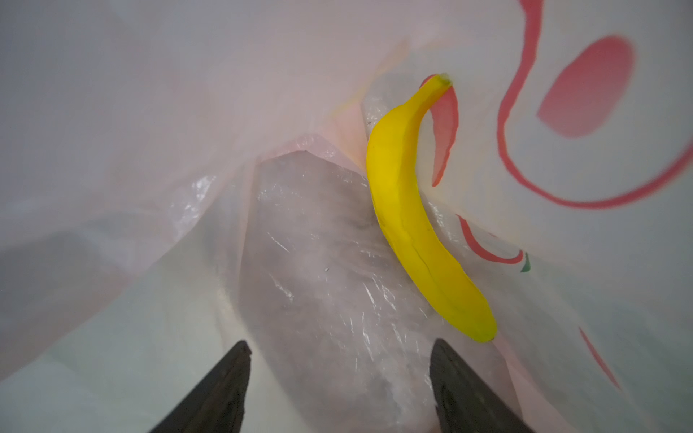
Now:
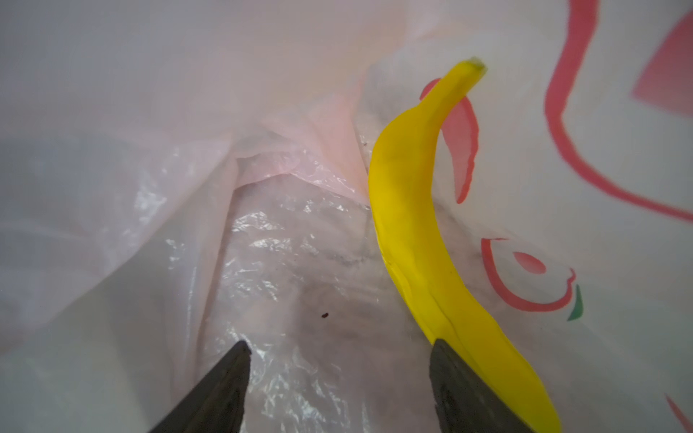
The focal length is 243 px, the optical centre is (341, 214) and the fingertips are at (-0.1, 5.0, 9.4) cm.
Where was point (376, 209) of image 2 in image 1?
[372, 182]
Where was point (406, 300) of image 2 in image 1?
[395, 252]
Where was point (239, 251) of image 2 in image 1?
[269, 214]
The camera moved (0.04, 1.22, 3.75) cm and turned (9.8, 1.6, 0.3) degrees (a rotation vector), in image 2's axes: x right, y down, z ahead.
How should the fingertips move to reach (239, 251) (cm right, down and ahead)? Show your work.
Same point in image 1: (269, 214)
Lens distortion: small
Without the rotation = (269, 214) rotated by (-9.8, -1.6, -0.3) degrees = (261, 257)
Disparity in x = 261 - 239 = 22 px
Pixels from centre = 261 - 341 = -80 px
Depth = (focal length * move right - pixels from centre * move ahead) / disparity = (243 * 0.04 - (-80) * 3.75) / 22 = (9.72 - (-300)) / 22 = 309.72 / 22 = 14.1 cm
Right of the camera = (x - centre x) * depth / focal length = (239 - 341) * 14.1 / 243 = -5.9 cm
Down from the camera = (y - centre y) * depth / focal length = (251 - 214) * 14.1 / 243 = 2.1 cm
From the fingertips = (right, down, depth) - fingertips = (-5.9, 2.1, 14.1) - (-0.1, 5.0, 9.4) = (-5.8, -2.9, 4.7) cm
If I closed now, would that point be between the fingertips? no
